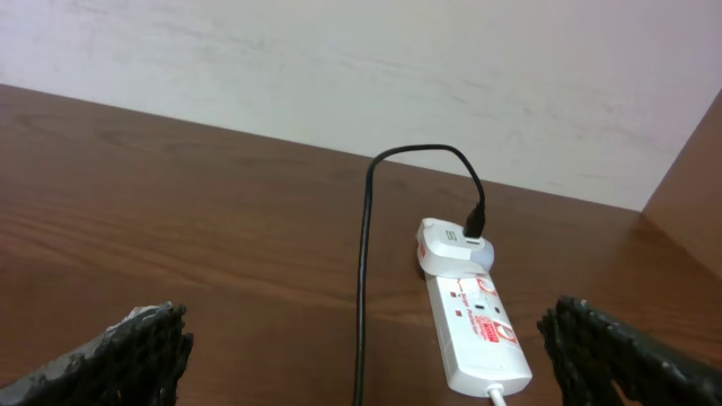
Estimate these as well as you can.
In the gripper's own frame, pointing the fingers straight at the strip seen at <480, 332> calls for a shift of 0.099 m to the right and 0.150 m down.
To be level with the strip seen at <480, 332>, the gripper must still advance 0.156 m.
